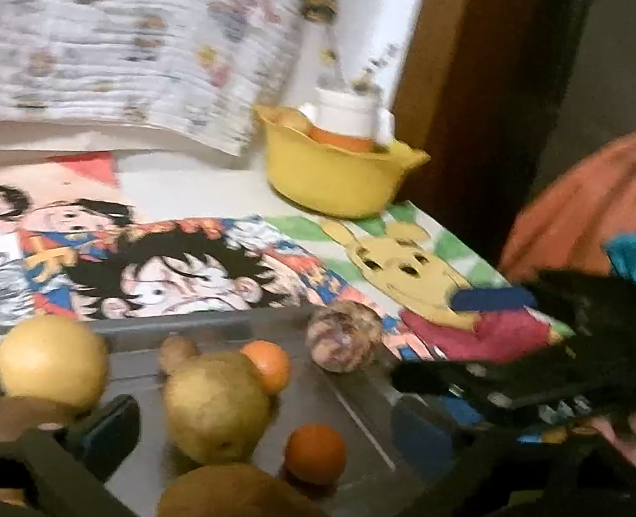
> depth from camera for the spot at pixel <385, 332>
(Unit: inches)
14.6
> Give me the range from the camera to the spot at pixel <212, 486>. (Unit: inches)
6.2
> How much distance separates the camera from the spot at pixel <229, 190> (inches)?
22.6
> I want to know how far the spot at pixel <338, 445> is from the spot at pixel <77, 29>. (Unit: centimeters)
45.6
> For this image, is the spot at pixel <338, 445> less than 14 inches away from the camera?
Yep
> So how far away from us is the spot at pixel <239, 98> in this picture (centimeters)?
55.5
